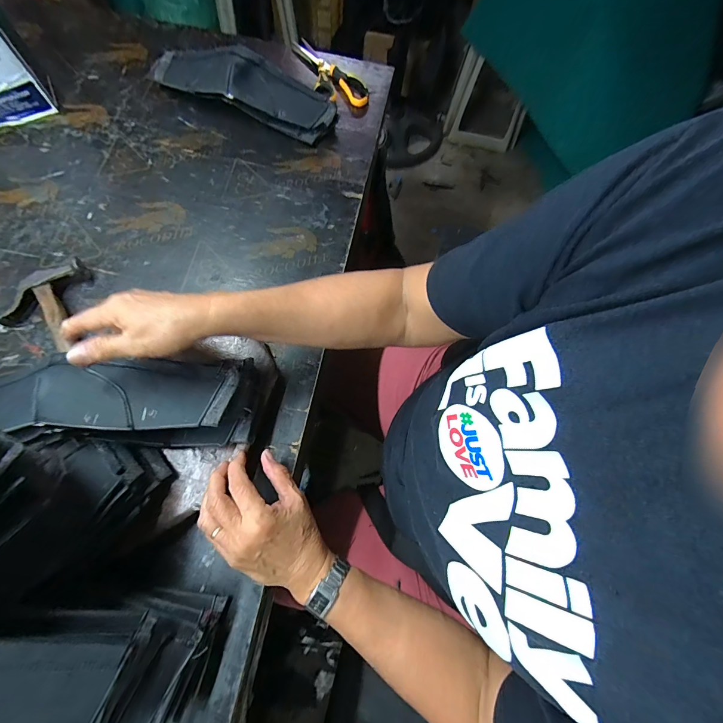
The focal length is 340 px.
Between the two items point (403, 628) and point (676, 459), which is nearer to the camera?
point (676, 459)

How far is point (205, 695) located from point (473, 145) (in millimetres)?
1863

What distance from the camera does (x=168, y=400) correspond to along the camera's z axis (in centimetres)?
33.4

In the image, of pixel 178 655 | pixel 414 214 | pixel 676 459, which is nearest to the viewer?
pixel 676 459

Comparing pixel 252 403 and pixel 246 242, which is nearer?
pixel 252 403

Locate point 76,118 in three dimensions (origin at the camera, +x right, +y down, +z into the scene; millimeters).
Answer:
(-480, -407, 570)

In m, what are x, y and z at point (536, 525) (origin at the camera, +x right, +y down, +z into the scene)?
(0.114, 0.108, 0.222)

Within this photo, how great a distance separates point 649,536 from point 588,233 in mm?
158

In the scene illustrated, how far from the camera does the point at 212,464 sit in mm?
359

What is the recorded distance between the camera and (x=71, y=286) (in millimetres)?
449

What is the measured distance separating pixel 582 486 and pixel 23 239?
0.709m

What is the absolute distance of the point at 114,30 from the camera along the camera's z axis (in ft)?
2.206

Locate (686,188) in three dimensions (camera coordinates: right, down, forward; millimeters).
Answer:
(151, -80, 162)

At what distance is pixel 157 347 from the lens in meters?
0.300

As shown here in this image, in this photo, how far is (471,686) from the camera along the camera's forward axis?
293 millimetres

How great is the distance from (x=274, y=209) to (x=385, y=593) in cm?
52.1

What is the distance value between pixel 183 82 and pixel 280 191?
262 millimetres

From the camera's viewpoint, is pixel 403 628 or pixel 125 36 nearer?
pixel 403 628

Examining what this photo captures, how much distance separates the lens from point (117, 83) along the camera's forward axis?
0.606m

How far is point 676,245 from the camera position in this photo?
0.535 ft

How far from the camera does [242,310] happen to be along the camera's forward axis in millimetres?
316

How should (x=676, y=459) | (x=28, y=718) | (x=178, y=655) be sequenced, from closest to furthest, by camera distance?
(x=676, y=459), (x=28, y=718), (x=178, y=655)

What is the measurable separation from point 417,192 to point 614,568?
60.75 inches
